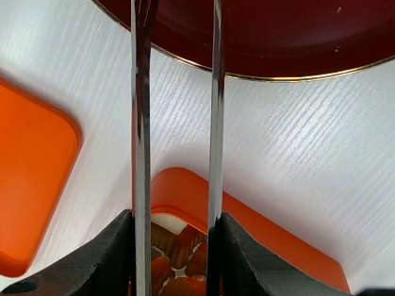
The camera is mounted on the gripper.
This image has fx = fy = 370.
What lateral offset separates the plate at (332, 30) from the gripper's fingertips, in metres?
Roughly 0.092 m to the right.

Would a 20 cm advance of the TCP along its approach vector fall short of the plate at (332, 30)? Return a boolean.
False

